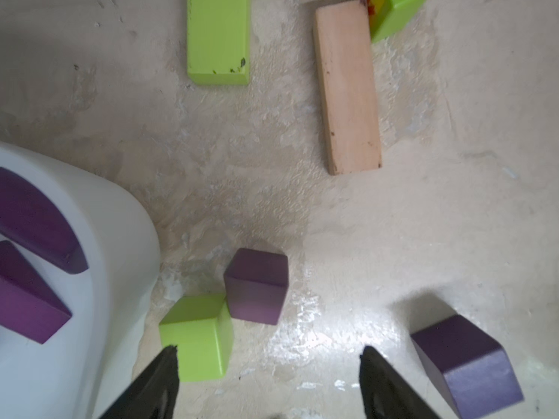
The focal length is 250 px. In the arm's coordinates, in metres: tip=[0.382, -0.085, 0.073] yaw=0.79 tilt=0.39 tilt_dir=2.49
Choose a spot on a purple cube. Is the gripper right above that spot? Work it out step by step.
Purple cube: pixel (256, 286)
Going straight down, the gripper lands at: (274, 315)
Gap right in the picture ~ -0.007 m
Gap up in the picture ~ 0.020 m
Picture right, in the arm's axes = (cos(yaw), sin(yaw)) = (cos(0.79), sin(0.79)) = (0.704, 0.710)
Picture up, in the arm's axes = (-sin(yaw), cos(yaw)) = (-0.710, 0.704)
Move = gap right * picture right + gap up * picture up = -0.007 * (0.704, 0.710) + 0.020 * (-0.710, 0.704) = (-0.019, 0.009) m
Target = tip + move = (0.382, -0.085) + (-0.019, 0.009) = (0.363, -0.076) m
Distance to move = sqrt((-0.019)**2 + 0.009**2) = 0.021 m
Lined up (within 0.02 m)? 0.021 >= 0.02, so no
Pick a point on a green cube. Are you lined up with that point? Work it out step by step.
Green cube: pixel (197, 335)
Going straight down, the gripper lands at: (274, 315)
Gap right in the picture ~ -0.037 m
Gap up in the picture ~ -0.007 m
Picture right, in the arm's axes = (cos(yaw), sin(yaw)) = (cos(0.79), sin(0.79)) = (0.704, 0.710)
Picture up, in the arm's axes = (-sin(yaw), cos(yaw)) = (-0.710, 0.704)
Move = gap right * picture right + gap up * picture up = -0.037 * (0.704, 0.710) + (-0.007) * (-0.710, 0.704) = (-0.021, -0.031) m
Target = tip + move = (0.382, -0.085) + (-0.021, -0.031) = (0.361, -0.116) m
Distance to move = sqrt((-0.021)**2 + (-0.031)**2) = 0.037 m
Lined up (within 0.02 m)? 0.037 >= 0.02, so no
